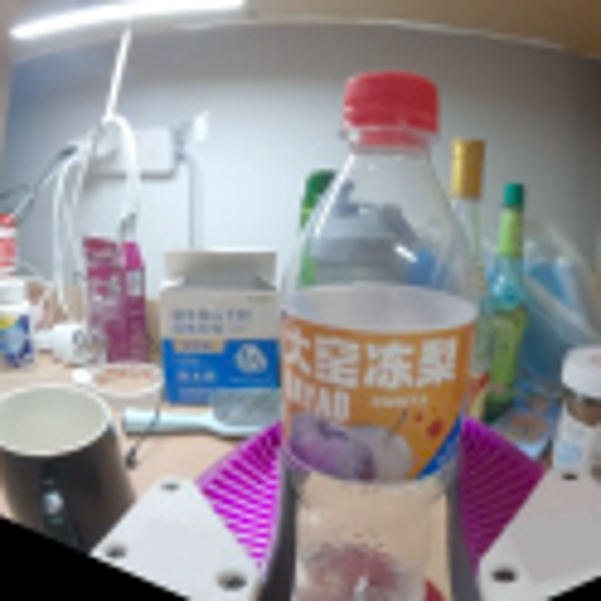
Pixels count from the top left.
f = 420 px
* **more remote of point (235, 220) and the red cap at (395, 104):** point (235, 220)
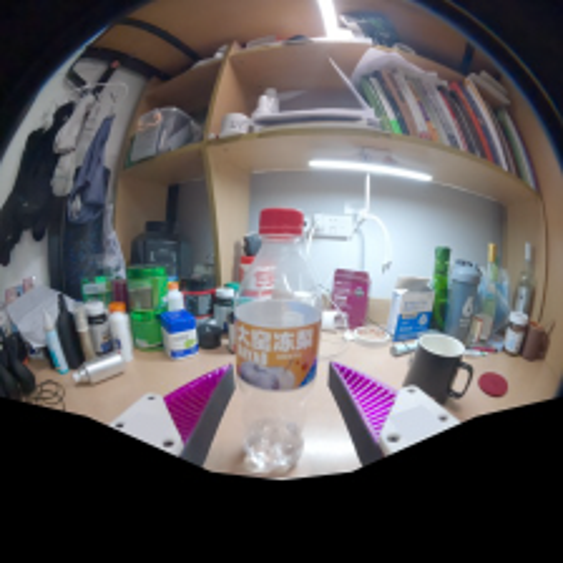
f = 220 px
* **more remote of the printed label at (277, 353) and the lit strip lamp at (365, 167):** lit strip lamp
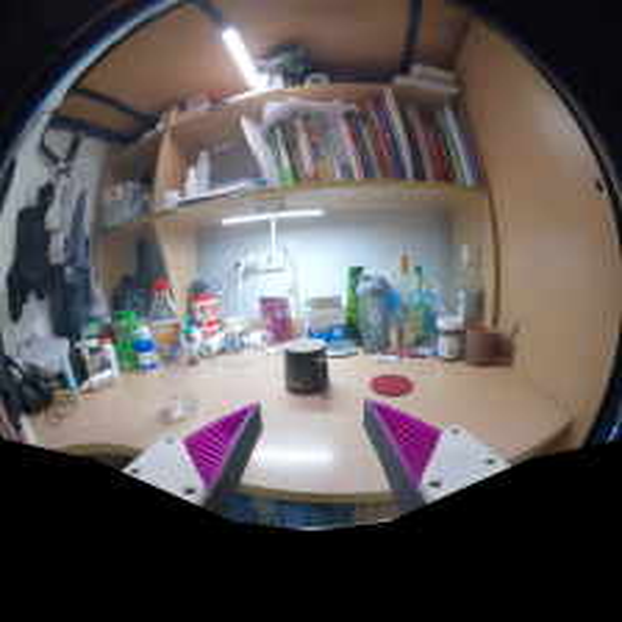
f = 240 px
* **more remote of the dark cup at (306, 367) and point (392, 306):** point (392, 306)
